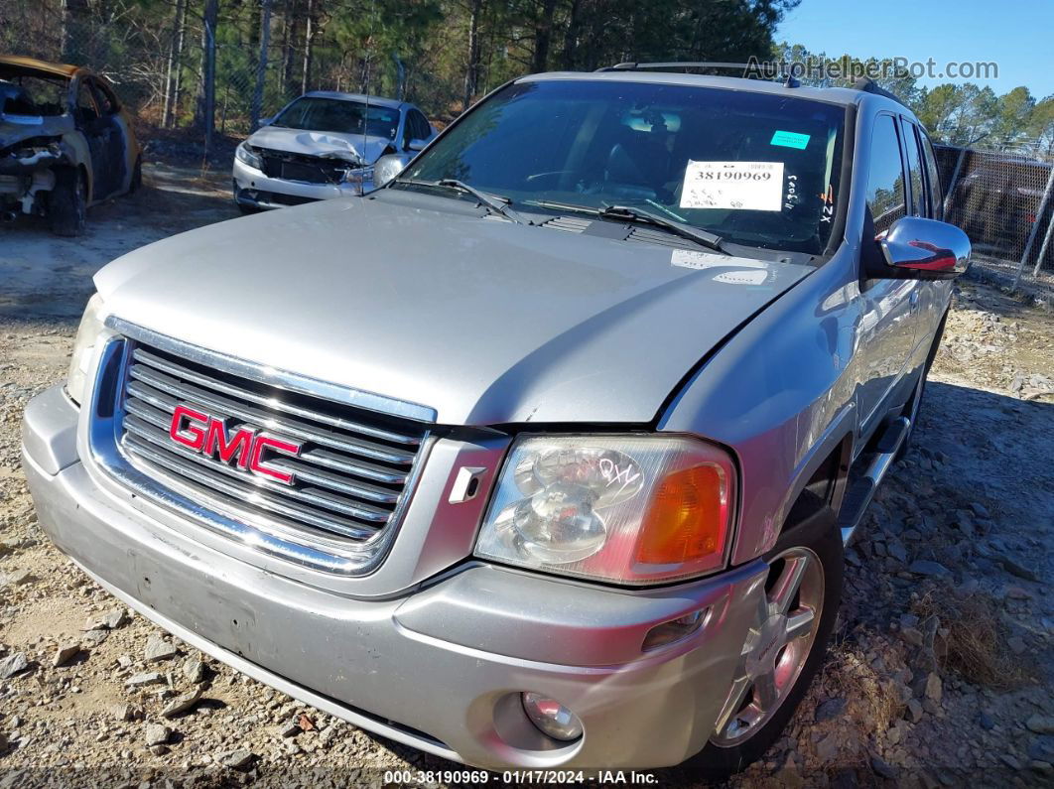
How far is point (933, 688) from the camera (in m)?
2.883
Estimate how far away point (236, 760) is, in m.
2.273
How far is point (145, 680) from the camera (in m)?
2.526
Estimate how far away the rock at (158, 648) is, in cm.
264.6
